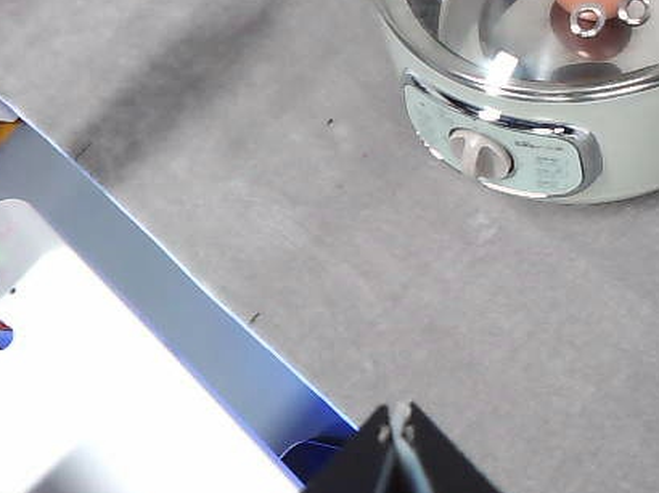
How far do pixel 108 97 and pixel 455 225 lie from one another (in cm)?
32.3

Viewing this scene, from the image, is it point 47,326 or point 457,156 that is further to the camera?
point 47,326

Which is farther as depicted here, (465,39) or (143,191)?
(143,191)

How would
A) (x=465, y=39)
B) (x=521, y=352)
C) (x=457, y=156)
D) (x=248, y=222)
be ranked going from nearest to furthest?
1. (x=457, y=156)
2. (x=521, y=352)
3. (x=465, y=39)
4. (x=248, y=222)

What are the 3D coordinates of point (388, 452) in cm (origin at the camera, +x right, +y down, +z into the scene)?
(0.9, 3.1, 10.7)

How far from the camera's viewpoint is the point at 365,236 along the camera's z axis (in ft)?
1.659

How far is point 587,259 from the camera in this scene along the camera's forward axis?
0.447m

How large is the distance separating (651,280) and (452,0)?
0.743ft

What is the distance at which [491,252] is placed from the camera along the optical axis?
47.1cm

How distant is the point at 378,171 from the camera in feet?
1.713

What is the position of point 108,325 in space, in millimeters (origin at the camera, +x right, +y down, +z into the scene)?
(-158, 57, 539)

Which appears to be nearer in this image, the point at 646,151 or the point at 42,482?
the point at 646,151

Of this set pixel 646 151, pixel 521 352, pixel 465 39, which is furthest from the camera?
pixel 465 39

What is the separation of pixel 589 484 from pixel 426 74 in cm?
24.7

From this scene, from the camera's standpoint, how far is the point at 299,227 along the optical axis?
0.525 m

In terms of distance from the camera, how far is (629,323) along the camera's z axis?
0.423 metres

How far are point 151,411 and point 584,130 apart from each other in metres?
0.333

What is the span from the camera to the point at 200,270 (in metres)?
0.535

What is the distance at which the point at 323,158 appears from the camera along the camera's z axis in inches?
21.32

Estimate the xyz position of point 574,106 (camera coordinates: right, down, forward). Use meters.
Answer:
(0.119, -0.068, 0.346)

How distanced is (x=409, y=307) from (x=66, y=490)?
25.9 centimetres

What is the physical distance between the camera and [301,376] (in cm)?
48.0

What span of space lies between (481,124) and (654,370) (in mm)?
178
